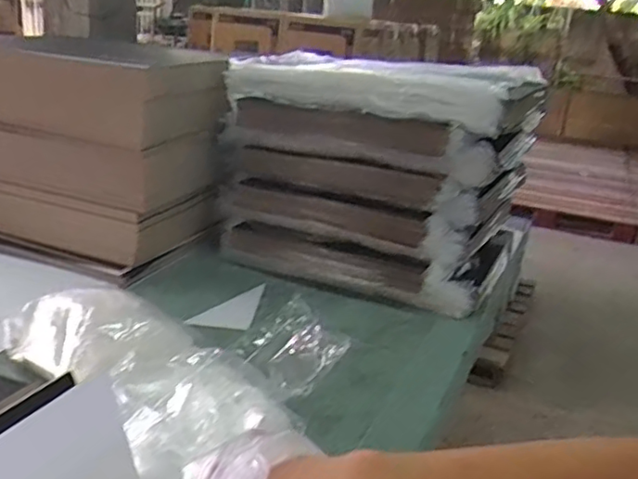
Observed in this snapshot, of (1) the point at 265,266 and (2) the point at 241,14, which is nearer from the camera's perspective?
(1) the point at 265,266

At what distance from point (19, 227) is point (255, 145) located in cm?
49.5

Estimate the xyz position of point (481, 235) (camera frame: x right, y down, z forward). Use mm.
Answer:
(295, -8, 1138)

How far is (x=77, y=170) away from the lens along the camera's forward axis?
112.8 centimetres

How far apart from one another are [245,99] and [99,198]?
31.5 centimetres

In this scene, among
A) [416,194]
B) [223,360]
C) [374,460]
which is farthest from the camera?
[416,194]

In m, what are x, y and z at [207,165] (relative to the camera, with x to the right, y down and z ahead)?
(-0.217, -0.143, 1.218)

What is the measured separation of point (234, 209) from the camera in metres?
1.22

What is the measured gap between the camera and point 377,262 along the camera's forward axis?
3.527 ft

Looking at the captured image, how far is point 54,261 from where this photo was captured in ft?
3.81

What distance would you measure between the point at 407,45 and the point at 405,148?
69.99 inches

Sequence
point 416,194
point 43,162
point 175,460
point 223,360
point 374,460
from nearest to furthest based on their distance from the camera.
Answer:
point 374,460 < point 175,460 < point 223,360 < point 416,194 < point 43,162

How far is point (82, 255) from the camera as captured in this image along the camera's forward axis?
3.833ft

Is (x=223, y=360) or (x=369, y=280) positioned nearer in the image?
(x=223, y=360)

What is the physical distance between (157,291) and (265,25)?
4.857ft

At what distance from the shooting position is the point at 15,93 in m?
1.12

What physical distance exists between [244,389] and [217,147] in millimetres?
582

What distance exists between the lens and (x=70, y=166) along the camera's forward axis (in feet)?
3.71

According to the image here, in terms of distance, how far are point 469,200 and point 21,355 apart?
703mm

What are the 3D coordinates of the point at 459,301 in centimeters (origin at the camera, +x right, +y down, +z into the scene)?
(24.5, 10.7, 109.3)

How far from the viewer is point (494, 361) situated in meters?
2.58

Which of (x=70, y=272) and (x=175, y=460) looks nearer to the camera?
(x=175, y=460)

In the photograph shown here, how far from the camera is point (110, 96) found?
1040mm
